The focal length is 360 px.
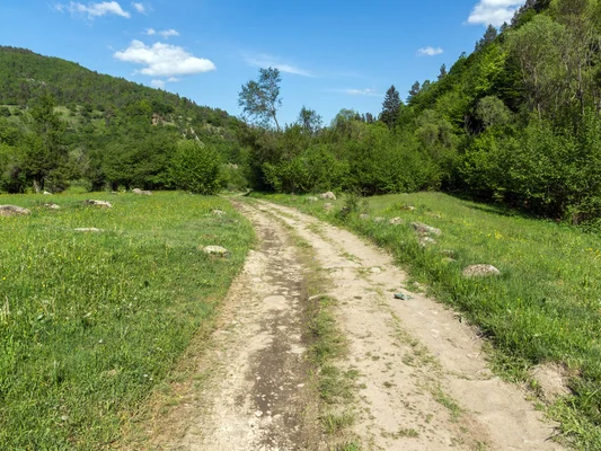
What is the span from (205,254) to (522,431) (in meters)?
9.05

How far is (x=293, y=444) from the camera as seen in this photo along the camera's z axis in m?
4.02

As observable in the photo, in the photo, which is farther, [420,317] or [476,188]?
[476,188]

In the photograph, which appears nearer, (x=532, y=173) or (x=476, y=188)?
(x=532, y=173)

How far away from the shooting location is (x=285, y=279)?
10387 mm

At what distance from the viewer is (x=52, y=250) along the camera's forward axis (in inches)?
345

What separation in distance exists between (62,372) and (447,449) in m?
4.76

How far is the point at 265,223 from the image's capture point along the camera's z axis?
2126 centimetres

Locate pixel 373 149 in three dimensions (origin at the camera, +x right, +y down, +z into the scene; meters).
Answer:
(9.69, -10.08, 47.92)

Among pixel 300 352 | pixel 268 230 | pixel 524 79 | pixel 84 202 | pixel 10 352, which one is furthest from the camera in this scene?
pixel 524 79

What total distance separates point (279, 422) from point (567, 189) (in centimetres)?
3032

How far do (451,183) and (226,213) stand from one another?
41.7m

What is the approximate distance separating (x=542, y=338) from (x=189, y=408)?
545cm

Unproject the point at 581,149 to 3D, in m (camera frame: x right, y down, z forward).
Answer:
(20.13, -5.46, 26.13)

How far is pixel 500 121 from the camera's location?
185 feet

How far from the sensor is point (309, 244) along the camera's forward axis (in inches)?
587

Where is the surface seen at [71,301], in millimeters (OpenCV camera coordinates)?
(-4191, 1392, 6563)

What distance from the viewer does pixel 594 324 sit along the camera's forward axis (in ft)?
21.6

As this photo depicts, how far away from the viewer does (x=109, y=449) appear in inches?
148

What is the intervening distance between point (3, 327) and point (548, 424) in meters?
7.47

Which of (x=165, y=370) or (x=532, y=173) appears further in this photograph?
(x=532, y=173)

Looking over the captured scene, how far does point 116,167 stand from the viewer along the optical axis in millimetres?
69109

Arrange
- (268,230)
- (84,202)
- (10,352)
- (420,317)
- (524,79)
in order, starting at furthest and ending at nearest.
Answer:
(524,79), (84,202), (268,230), (420,317), (10,352)
